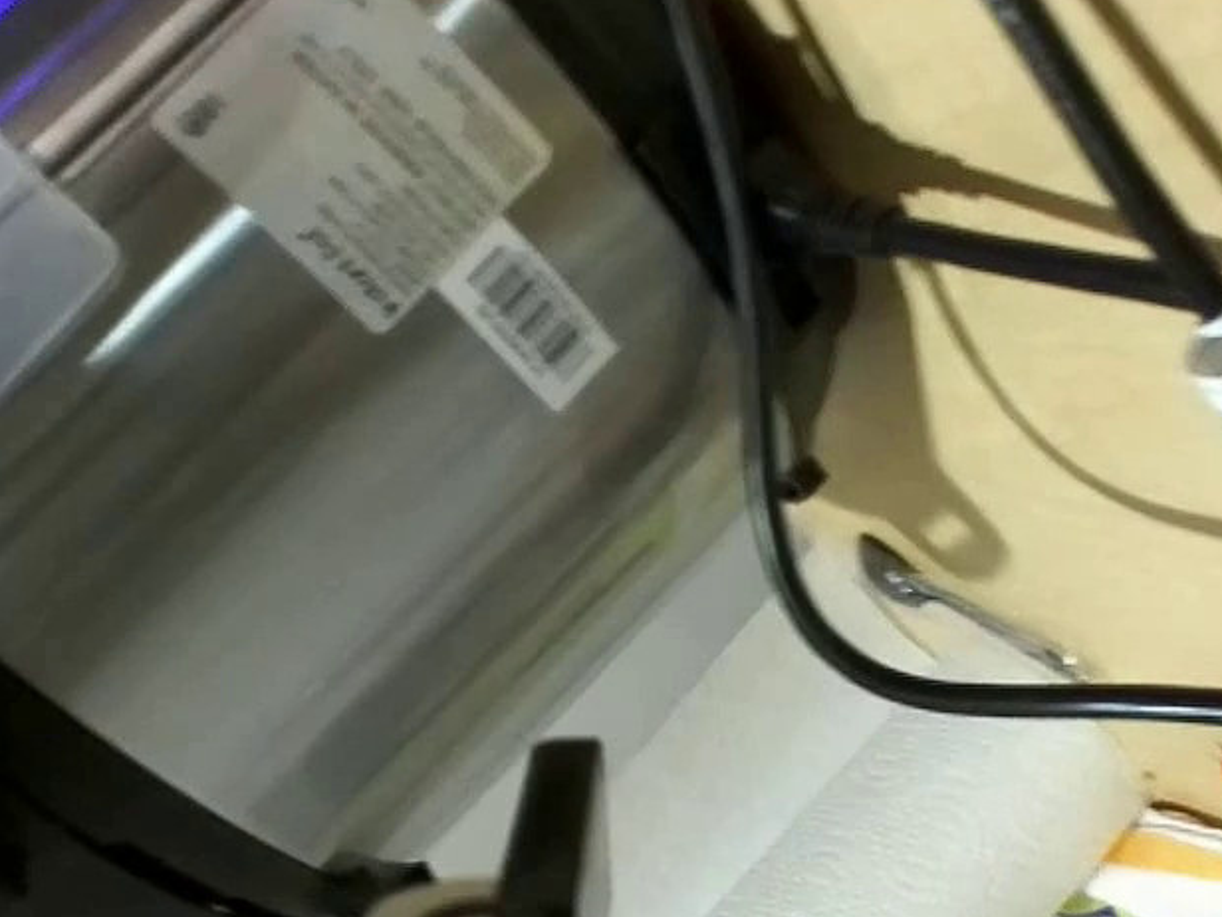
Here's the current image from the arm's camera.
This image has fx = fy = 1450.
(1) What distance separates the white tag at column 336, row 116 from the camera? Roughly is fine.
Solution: It's roughly 29 centimetres from the lens.
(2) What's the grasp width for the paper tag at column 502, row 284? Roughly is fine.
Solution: Looks like 2 centimetres.
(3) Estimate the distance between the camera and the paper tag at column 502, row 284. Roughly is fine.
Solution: Estimated at 31 centimetres.
